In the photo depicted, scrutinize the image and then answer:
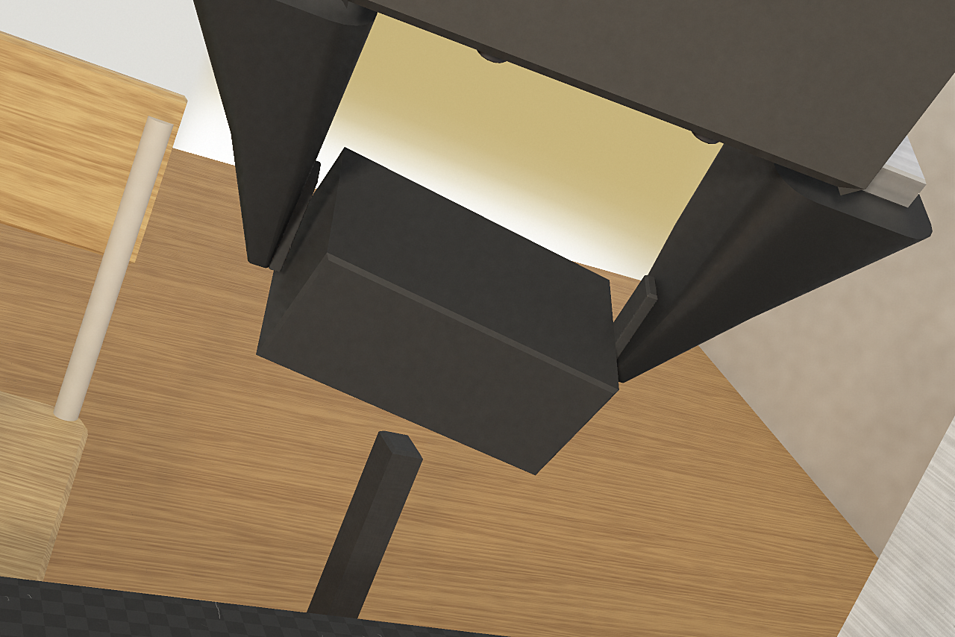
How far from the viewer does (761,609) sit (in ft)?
9.550

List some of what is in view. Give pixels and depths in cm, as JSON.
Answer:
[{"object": "block", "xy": [441, 316], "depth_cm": 21.9}]

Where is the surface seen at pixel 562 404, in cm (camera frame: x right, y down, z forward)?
(1.5, 1.5, 23.2)

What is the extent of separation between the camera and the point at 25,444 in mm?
1388

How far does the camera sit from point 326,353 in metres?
0.225

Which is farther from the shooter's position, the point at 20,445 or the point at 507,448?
the point at 20,445

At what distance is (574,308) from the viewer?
240 millimetres

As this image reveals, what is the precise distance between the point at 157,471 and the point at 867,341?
2.306m

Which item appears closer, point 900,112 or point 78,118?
point 900,112

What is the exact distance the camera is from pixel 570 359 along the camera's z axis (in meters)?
0.228

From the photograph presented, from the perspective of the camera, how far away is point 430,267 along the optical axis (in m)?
0.224

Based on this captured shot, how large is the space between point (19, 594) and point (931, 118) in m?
3.681

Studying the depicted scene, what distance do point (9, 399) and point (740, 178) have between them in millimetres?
1381

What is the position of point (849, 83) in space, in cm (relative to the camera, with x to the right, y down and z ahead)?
(5.1, -3.2, 17.9)

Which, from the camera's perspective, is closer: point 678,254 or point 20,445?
point 678,254

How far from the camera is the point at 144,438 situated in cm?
254.1

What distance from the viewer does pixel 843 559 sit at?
3414 mm

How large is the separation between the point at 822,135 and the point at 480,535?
8.438 ft
